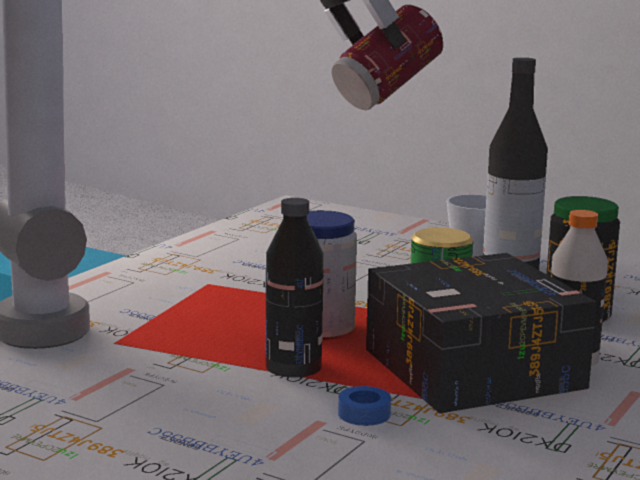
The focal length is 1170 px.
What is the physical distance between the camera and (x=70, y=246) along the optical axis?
1.32m

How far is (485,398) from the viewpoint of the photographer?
1.20 metres

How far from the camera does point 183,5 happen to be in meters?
4.69

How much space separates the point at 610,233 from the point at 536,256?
0.553 feet

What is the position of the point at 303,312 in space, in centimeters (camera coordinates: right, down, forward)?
(-1.8, 7.7, 124.2)

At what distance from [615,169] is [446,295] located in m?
2.56

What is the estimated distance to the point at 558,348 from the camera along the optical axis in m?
1.21

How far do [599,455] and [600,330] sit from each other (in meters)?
0.23

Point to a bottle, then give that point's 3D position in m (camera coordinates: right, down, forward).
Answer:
(517,174), at (0.254, -0.084, 1.506)

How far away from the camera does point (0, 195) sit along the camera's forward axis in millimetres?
5147

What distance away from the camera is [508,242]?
1.53 m

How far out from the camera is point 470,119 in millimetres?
3945

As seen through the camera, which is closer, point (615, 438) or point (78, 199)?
point (615, 438)

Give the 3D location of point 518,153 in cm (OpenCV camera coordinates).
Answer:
(25.4, -11.1, 149.8)

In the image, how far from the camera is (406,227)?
6.015 ft

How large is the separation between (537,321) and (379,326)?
0.19m

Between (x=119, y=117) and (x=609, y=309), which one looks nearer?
(x=609, y=309)

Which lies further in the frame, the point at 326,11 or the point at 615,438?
the point at 326,11
